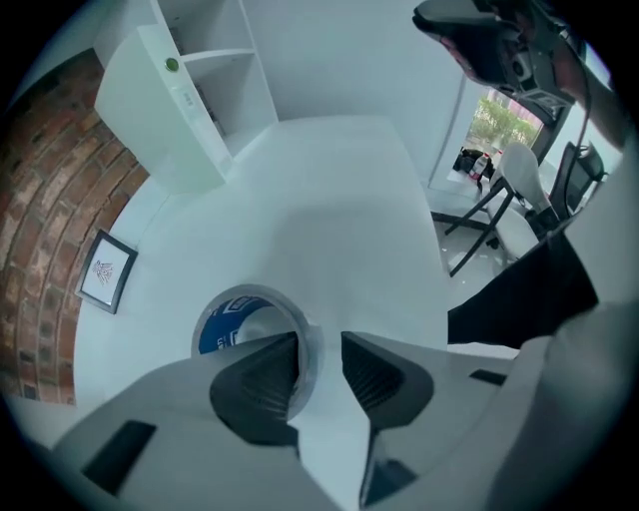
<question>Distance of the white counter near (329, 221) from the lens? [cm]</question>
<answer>The depth is 19.1 cm.</answer>
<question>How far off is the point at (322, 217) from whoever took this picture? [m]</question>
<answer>Somewhere near 0.196 m.</answer>
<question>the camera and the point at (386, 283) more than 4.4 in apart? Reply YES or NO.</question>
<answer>YES.</answer>
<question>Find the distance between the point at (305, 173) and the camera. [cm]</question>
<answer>25.0 cm.</answer>
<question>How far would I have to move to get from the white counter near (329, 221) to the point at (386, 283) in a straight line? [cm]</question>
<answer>My estimate is 10.3 cm.</answer>
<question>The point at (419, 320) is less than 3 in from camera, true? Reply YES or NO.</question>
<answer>NO.</answer>
